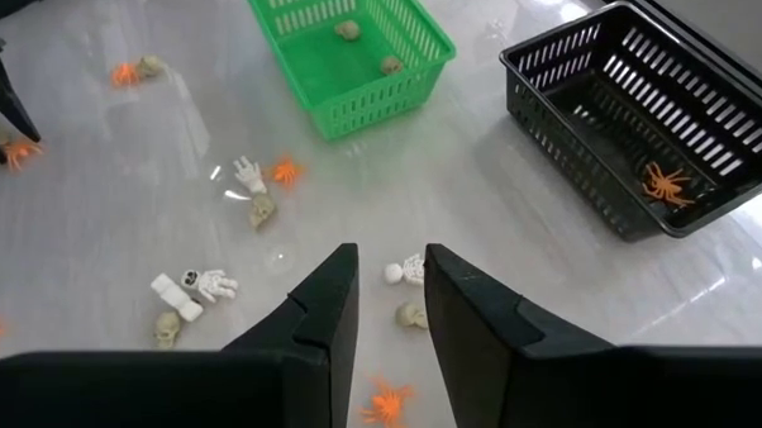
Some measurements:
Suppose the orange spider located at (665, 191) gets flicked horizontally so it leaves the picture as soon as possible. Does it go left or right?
right
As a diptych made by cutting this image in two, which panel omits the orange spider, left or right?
left
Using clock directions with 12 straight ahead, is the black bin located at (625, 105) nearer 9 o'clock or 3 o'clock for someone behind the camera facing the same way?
3 o'clock
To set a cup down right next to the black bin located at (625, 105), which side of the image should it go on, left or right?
right
